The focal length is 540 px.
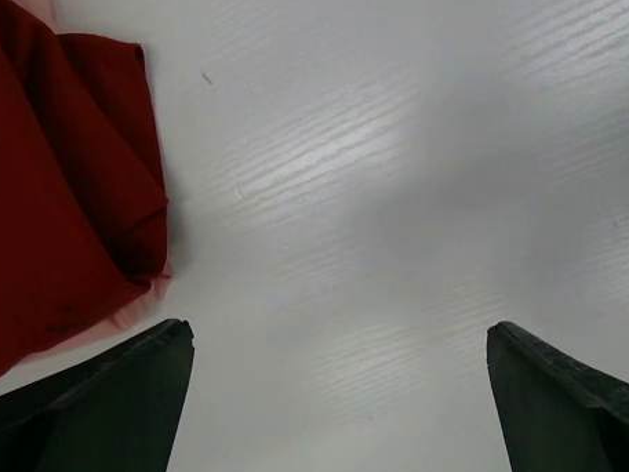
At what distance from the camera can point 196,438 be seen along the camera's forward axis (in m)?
0.321

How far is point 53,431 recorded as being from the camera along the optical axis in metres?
0.085

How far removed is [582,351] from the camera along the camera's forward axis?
0.267 meters

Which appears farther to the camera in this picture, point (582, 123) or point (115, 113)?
point (115, 113)

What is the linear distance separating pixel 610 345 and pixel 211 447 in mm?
232

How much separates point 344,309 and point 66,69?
176mm

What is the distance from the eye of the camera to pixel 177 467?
328 millimetres

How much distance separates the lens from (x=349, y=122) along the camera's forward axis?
0.271m

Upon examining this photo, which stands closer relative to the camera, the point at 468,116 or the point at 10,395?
the point at 10,395

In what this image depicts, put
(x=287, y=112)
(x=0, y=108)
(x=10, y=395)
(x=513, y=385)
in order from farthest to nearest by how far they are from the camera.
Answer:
(x=287, y=112) → (x=0, y=108) → (x=513, y=385) → (x=10, y=395)

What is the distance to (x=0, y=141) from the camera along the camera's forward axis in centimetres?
24.4

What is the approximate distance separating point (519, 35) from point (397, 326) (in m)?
0.155

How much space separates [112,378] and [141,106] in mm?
209

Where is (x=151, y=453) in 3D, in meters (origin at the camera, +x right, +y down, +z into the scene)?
(-0.037, 0.049, 0.122)

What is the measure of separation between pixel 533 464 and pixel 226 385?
0.231 metres

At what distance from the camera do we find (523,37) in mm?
248

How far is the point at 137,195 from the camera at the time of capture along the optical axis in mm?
272

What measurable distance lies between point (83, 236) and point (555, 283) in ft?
0.742

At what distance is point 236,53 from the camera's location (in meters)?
0.276

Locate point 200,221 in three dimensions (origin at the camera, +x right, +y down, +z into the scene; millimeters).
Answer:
(-60, -7, 296)

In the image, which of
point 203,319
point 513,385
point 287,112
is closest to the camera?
point 513,385

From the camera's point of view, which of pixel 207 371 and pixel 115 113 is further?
pixel 207 371

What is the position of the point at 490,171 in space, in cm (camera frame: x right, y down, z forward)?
(8.6, -3.2, 26.1)
